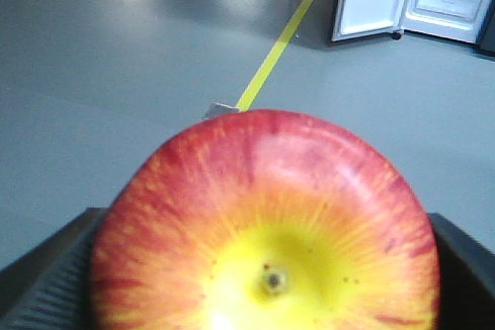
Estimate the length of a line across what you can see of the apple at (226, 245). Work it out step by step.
Real span ≈ 6.8 cm
Edges: (96, 245), (434, 245)
Span in pixels = 434 − 96 = 338 px
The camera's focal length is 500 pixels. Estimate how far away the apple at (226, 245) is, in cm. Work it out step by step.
Distance from the camera = focal length × real span ÷ span in pixels = 500 × 6.8 ÷ 338 = 10.1 cm
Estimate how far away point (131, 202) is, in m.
0.10
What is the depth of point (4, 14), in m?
2.52
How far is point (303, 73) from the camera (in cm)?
223.1
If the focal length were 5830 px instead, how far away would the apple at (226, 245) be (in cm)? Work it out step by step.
Distance from the camera = focal length × real span ÷ span in pixels = 5830 × 6.8 ÷ 338 = 117.3 cm
